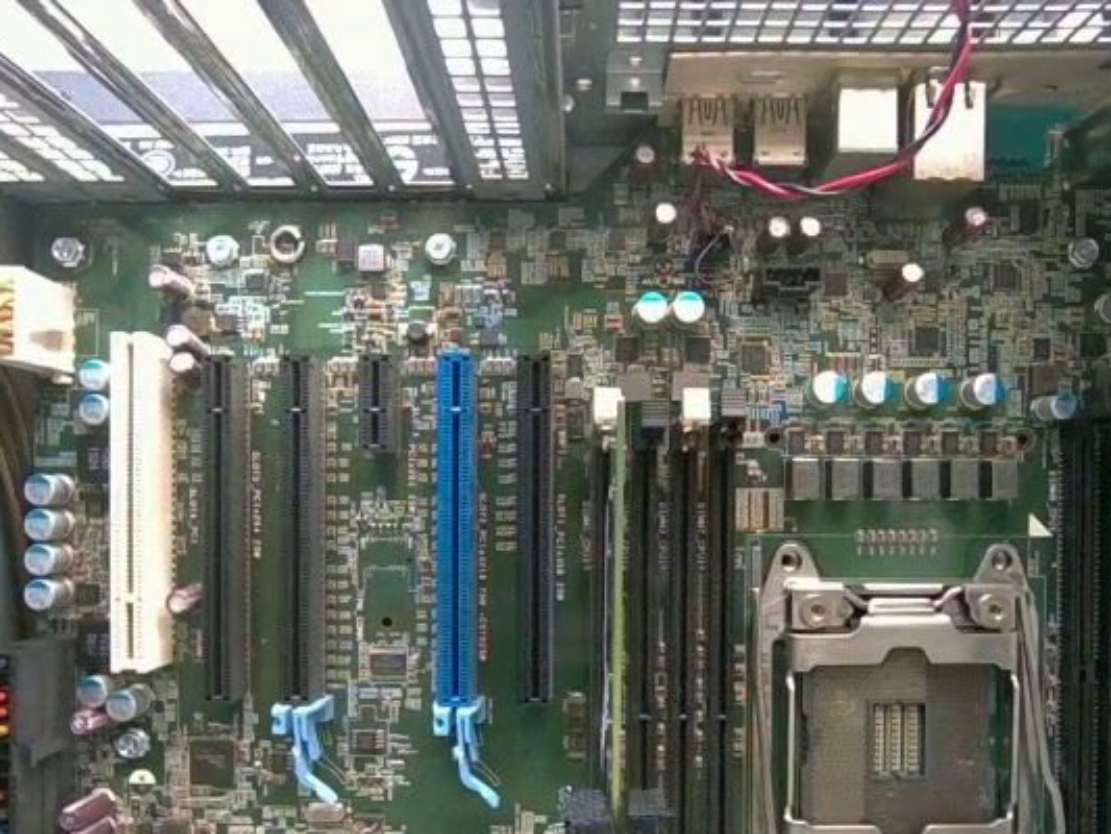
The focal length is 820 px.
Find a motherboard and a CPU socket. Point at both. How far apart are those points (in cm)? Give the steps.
Motherboard: pixel (372, 605), depth ≈ 22.1 cm
CPU socket: pixel (899, 730), depth ≈ 21.7 cm
Offset across the image ≈ 14.5 cm
Depth offset = 22.1 - 21.7 = 0.4 cm
Total distance = sqrt(offset across the image^2 + depth offset^2) = sqrt(14.5^2 + 0.4^2) = 14.5 cm
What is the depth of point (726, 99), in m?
0.201
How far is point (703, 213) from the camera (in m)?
0.194
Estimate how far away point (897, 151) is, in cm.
19.2
